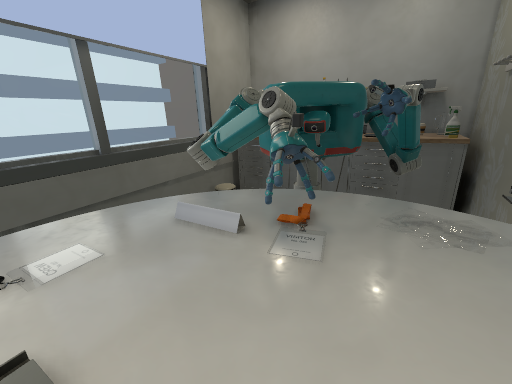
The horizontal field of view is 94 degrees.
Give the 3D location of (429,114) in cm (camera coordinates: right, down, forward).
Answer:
(187.3, -83.7, 257.0)

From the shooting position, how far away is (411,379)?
0.802 ft

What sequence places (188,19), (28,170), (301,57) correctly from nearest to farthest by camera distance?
(28,170), (188,19), (301,57)

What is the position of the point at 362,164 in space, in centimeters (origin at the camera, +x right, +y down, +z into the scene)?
(112.6, -29.1, 251.6)

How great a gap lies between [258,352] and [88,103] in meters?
2.123

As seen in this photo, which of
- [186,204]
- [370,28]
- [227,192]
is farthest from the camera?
[370,28]

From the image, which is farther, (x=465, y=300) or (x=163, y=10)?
(x=163, y=10)

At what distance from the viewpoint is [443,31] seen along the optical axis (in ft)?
7.662

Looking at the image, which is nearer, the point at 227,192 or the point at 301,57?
the point at 227,192

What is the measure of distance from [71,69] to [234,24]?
12.430 feet

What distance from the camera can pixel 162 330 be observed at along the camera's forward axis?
31.2cm

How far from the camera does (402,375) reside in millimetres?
249

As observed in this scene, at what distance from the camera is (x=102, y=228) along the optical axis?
0.616 metres

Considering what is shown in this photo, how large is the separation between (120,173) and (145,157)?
0.268 meters

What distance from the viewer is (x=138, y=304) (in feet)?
1.173

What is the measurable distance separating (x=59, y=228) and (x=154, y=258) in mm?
350

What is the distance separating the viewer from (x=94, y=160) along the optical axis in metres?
1.788

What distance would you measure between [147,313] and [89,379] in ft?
0.302

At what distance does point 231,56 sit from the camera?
304.9 centimetres

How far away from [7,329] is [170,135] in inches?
268.31

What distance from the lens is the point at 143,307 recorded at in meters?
0.352

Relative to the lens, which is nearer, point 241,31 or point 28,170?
point 28,170

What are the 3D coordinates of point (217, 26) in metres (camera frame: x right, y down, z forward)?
(-0.447, -1.923, 2.765)
